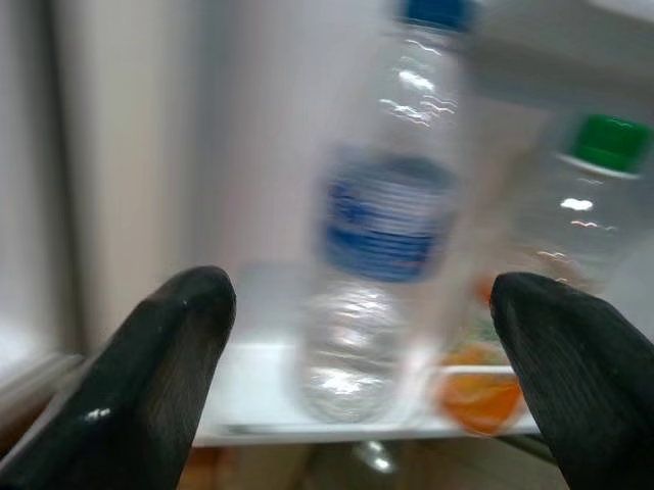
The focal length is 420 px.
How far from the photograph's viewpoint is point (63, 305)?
30.0 centimetres

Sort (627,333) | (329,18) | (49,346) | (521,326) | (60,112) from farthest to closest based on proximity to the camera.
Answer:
(49,346) → (60,112) → (329,18) → (521,326) → (627,333)

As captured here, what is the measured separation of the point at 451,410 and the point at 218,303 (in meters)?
0.23

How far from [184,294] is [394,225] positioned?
127mm

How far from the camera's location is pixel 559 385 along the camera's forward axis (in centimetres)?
7.3

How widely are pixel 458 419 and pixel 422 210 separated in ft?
0.52

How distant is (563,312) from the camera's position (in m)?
0.08

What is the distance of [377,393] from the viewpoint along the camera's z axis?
0.25m

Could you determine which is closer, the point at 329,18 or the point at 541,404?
the point at 541,404

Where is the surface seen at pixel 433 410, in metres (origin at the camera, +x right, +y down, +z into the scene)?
(0.066, 0.106, 0.264)

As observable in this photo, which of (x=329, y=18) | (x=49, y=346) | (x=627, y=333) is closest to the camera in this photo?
(x=627, y=333)

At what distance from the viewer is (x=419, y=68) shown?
17.7 cm

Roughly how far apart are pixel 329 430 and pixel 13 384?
7.97 inches

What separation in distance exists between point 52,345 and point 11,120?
0.498 feet

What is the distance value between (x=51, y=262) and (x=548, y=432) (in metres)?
0.32

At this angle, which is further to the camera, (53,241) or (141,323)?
(53,241)

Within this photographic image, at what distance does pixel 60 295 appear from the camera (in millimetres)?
299

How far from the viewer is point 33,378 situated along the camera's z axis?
26.8 centimetres

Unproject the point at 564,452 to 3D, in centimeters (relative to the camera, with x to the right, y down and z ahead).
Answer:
(4.2, 3.7, 7.3)

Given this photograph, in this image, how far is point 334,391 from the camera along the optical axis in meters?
0.25

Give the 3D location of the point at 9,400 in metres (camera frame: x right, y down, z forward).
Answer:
(-0.197, 0.095, 0.254)

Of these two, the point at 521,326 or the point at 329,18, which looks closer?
the point at 521,326

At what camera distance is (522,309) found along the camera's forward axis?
0.09 meters
